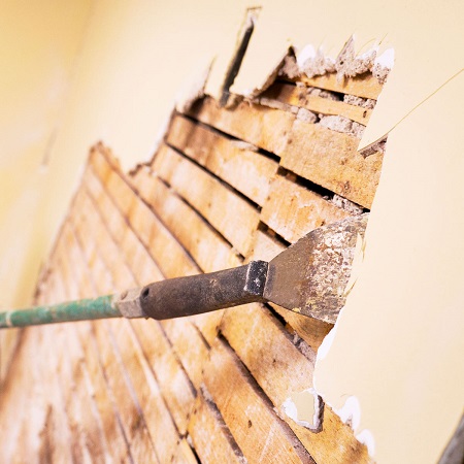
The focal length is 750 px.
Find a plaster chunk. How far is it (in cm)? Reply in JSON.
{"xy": [304, 408], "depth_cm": 65.6}
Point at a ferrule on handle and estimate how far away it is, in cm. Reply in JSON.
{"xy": [196, 293], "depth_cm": 68.6}
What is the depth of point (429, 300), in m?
0.56
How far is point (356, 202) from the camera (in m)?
0.66
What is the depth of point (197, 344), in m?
0.86
